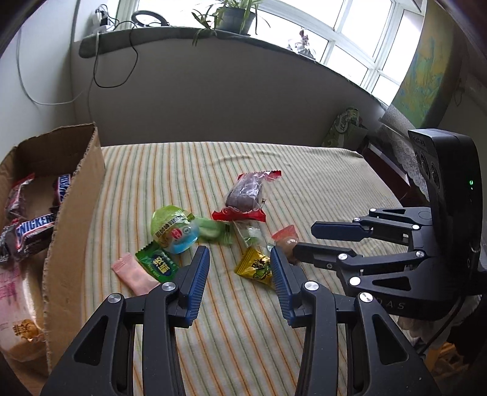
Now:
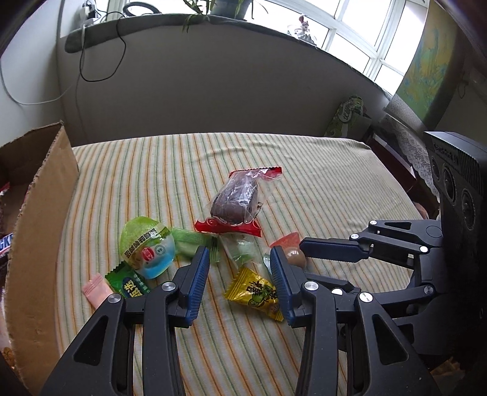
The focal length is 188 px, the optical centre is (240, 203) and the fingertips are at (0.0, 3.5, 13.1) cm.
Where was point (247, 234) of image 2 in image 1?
[254, 221]
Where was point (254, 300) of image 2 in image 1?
[257, 274]
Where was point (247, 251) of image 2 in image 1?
[255, 235]
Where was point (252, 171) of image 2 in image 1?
[257, 173]
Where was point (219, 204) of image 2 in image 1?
[233, 196]
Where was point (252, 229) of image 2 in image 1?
[259, 215]
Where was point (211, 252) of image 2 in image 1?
[225, 237]
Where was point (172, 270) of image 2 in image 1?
[192, 249]
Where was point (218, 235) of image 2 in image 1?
[232, 221]
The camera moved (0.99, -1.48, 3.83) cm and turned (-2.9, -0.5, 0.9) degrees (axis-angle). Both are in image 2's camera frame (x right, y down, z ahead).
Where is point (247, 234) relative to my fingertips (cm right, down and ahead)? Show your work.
In image 1: (254, 221)
Lens distortion: small
With the camera's turn undone = (254, 221) rotated by (2.9, 0.5, -0.9) degrees = (256, 211)
Parallax in y = 211 − 234 = -23 px
Pixels from centre = 211 − 203 = 8 px
Depth = (focal length × move down − pixels from centre × move ahead) / parallax = (188 × (-1.48) − 8 × 3.83) / (-23) = (-278.24 − 30.64) / (-23) = -308.88 / (-23) = 13.4 cm
Right of the camera = (x − centre x) × depth / focal length = (247 − 240) × 13.4 / 188 = 0.5 cm
Down from the camera = (y − centre y) × depth / focal length = (234 − 203) × 13.4 / 188 = 2.2 cm
From the fingertips = (right, down, depth) − fingertips = (0.5, 2.2, 13.4) − (0.0, 3.5, 13.1) = (0.5, -1.3, 0.3) cm
Would closing now pinch that exact spot? maybe
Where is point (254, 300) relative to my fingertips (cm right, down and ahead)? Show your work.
In image 1: (257, 274)
Lens distortion: too large to triangulate
Depth by eye ≈ 11.6 cm
Right of the camera ≈ 1.0 cm
Down from the camera ≈ 6.6 cm
From the fingertips = (right, down, depth) − fingertips = (1.0, 6.6, 11.6) − (0.0, 3.5, 13.1) = (1.0, 3.1, -1.5) cm
Would closing now pinch that exact spot? no
